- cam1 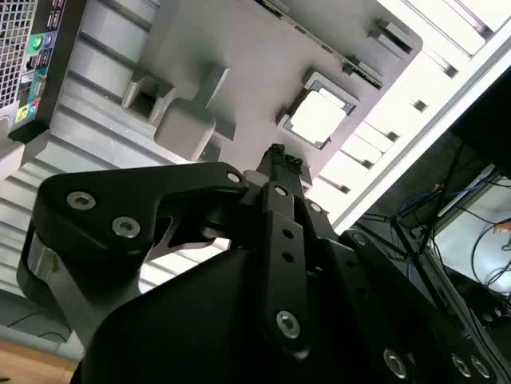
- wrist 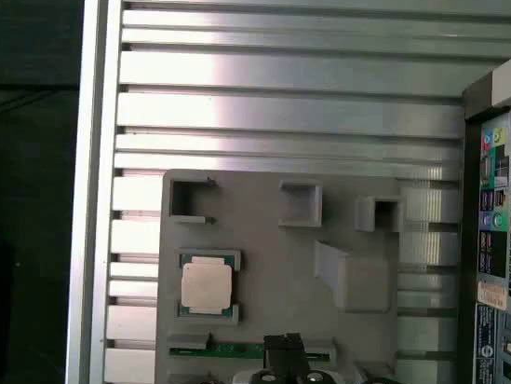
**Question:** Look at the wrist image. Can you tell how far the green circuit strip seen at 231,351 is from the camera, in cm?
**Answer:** Approximately 31.1 centimetres

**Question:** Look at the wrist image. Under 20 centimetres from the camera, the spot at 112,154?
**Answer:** No

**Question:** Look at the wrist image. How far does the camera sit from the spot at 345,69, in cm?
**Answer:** Approximately 35.1 centimetres

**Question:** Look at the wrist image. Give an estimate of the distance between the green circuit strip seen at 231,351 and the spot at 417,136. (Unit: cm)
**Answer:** Approximately 25.8 centimetres

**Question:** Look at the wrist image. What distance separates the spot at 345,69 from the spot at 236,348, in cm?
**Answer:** Approximately 27.4 centimetres

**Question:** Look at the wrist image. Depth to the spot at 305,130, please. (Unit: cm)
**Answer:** Approximately 34.8 centimetres

